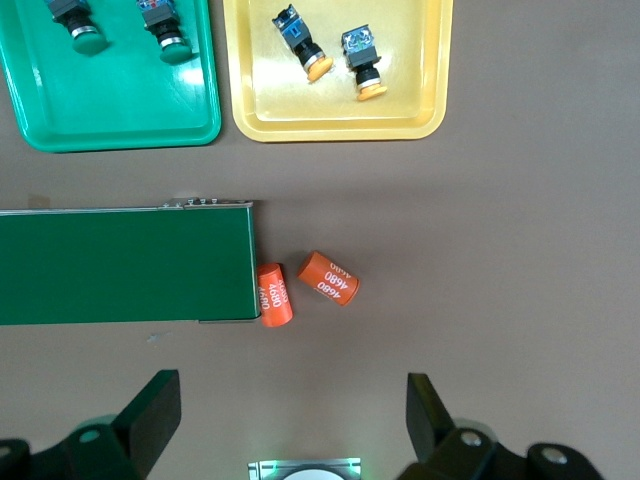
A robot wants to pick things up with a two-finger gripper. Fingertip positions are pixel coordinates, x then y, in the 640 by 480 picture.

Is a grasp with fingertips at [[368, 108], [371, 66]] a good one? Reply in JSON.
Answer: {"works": false, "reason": "finger_hits_object"}

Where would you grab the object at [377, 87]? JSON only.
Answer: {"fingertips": [[341, 72], [386, 56]]}

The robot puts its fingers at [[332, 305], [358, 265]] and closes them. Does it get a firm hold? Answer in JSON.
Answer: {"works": true}

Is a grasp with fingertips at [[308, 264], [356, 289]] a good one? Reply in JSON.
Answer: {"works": false, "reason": "finger_hits_object"}

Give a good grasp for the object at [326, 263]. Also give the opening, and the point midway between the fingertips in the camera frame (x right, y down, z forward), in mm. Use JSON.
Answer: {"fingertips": [[308, 294], [350, 255]], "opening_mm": 85, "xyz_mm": [9, 48, 561]}

